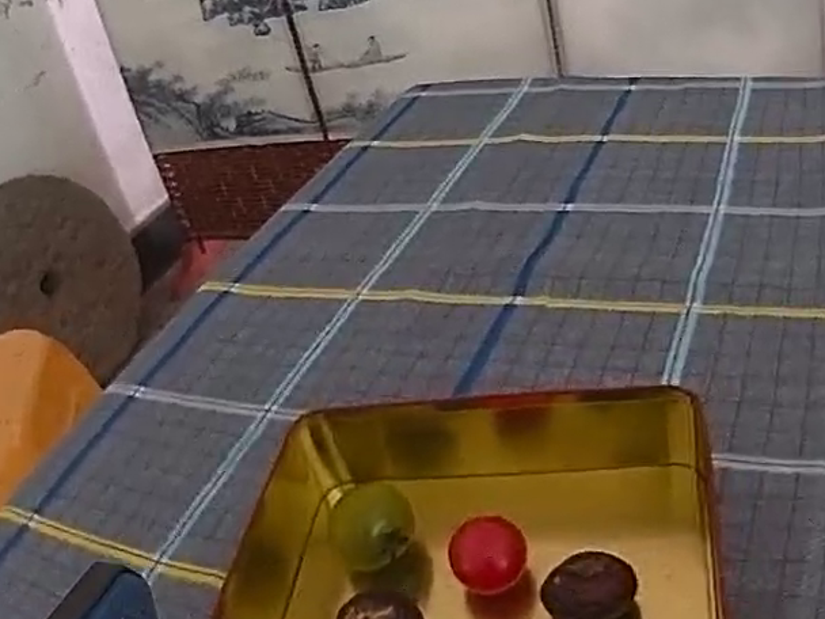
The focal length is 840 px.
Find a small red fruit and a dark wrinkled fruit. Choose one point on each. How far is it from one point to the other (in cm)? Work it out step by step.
Small red fruit: at (486, 553), depth ≈ 30.8 cm
Dark wrinkled fruit: at (588, 591), depth ≈ 28.6 cm
Gap in the image plane ≈ 3.7 cm
Depth gap = 30.8 - 28.6 = 2.2 cm
Distance = √(gap in the image plane² + depth gap²) = √(3.7² + 2.2²) = 4.3 cm
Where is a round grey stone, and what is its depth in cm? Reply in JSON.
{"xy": [40, 276], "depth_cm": 147.4}
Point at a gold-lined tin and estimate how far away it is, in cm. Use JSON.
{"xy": [282, 493], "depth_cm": 33.4}
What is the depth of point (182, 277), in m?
1.83
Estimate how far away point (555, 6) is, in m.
1.24
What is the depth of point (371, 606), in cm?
29.8
